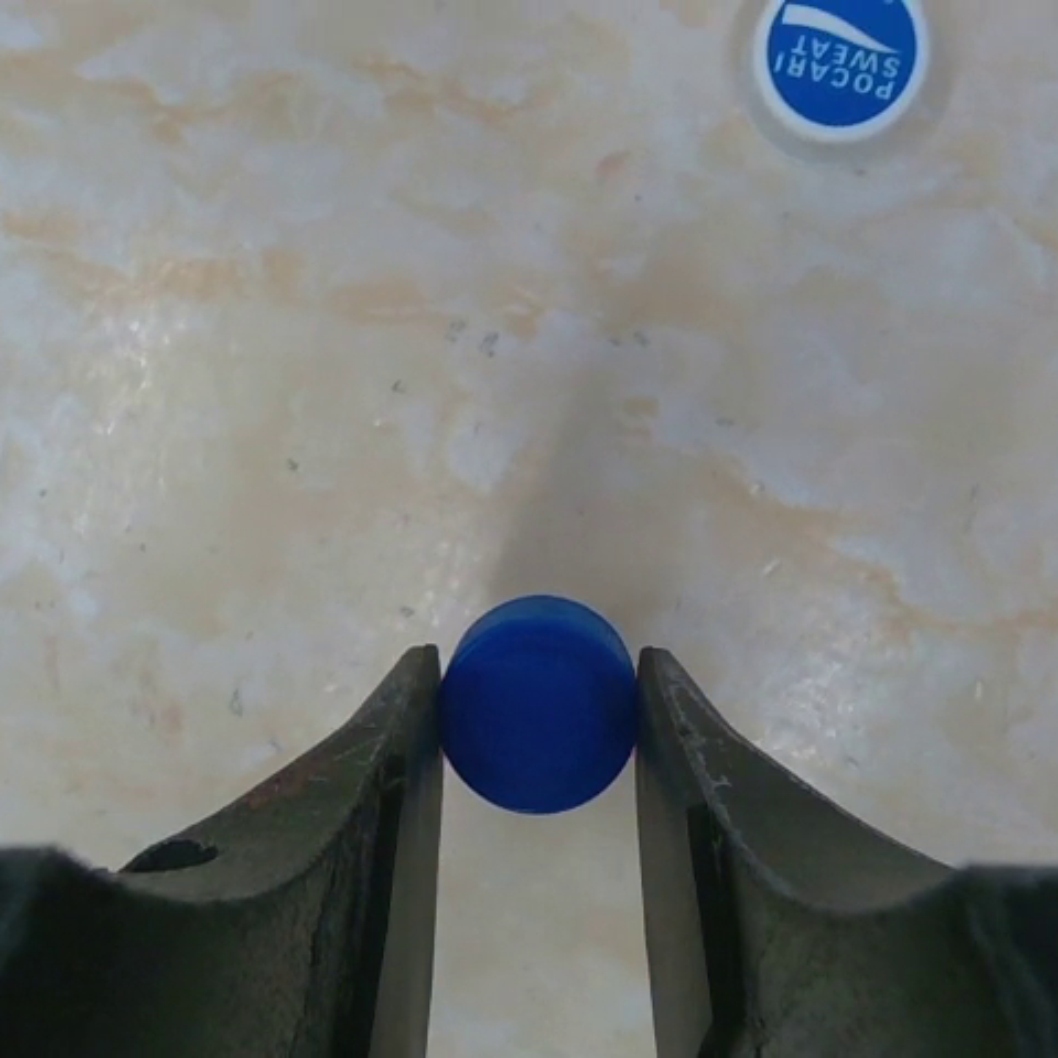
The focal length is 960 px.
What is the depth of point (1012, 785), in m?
0.186
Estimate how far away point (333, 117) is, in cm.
17.6
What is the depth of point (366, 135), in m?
0.176
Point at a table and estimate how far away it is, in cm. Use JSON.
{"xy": [78, 331], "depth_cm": 18.4}
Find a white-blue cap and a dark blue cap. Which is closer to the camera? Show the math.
White-blue cap: pixel (838, 62), depth ≈ 15.6 cm
Dark blue cap: pixel (536, 717), depth ≈ 13.3 cm
Compare the depths: 13.3 < 15.6
Closer to the camera: dark blue cap
